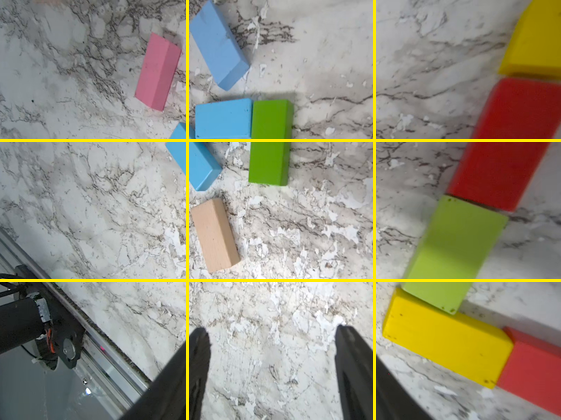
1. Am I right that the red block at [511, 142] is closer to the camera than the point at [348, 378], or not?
No
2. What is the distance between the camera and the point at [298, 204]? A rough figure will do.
19 cm
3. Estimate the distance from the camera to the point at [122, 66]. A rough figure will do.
26 cm
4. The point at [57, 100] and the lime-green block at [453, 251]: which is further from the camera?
The point at [57, 100]
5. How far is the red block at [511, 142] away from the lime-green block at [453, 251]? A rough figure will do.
6 cm
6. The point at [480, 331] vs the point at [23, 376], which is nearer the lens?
The point at [480, 331]
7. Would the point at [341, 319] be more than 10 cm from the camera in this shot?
Yes
